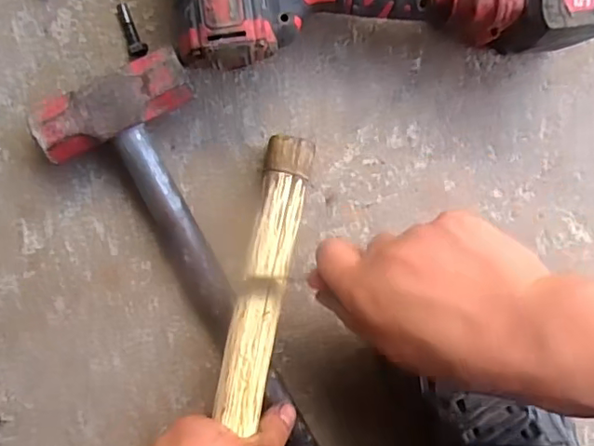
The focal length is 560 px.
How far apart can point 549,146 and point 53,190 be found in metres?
0.37

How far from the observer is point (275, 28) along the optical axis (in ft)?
1.13

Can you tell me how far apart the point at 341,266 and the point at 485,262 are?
76 mm

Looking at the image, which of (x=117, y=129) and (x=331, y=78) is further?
(x=331, y=78)

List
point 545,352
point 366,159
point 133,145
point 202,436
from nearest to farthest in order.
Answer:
point 545,352
point 202,436
point 133,145
point 366,159

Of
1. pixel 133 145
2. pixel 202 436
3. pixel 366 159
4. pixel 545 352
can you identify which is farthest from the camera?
pixel 366 159

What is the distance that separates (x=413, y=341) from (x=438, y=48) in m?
0.22

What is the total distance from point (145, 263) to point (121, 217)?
3.8 cm

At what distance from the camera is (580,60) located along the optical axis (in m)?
0.42

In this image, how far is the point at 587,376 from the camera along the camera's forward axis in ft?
0.80

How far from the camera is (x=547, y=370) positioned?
0.25 metres

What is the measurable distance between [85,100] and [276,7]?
13.6 centimetres

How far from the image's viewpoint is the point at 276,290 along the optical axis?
0.36m

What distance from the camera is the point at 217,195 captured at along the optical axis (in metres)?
0.41

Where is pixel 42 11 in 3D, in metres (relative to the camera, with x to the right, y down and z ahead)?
(-0.177, -0.147, 0.379)

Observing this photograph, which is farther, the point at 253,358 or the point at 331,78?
the point at 331,78

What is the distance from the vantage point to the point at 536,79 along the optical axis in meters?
0.42

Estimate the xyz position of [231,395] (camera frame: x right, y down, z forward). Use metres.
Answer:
(-0.042, 0.110, 0.353)

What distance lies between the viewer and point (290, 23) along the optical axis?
349 millimetres

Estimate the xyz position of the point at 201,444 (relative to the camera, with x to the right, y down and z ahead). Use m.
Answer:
(-0.057, 0.131, 0.326)

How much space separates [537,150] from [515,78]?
2.19 inches

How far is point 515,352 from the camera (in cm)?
26.1
